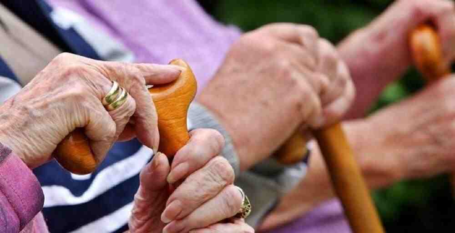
[request] The walking cane at (x=168, y=123) vs the gray sleeve cuff at (x=213, y=123): is the first one farther from the camera?
[reply] no
[request] Say which is more distant from the camera: the spot at (x=152, y=106) or the spot at (x=290, y=149). Use a full sentence.
[reply] As for the spot at (x=152, y=106) and the spot at (x=290, y=149), the farther away is the spot at (x=290, y=149).
[request] What's the distance to the gold ring at (x=244, y=205) from the camera position? Use m. Use a full sentence.
[reply] From where the picture was taken, the gold ring at (x=244, y=205) is about 0.964 m away.
[request] what depth is the spot at (x=121, y=196) at
Use m. Use a full sentence.
[reply] The estimated depth of the spot at (x=121, y=196) from the camera is 1.065 m.
[request] depth from camera for the spot at (x=28, y=70)
Use m. Use a full sentence.
[reply] The camera is separated from the spot at (x=28, y=70) by 1.071 m.
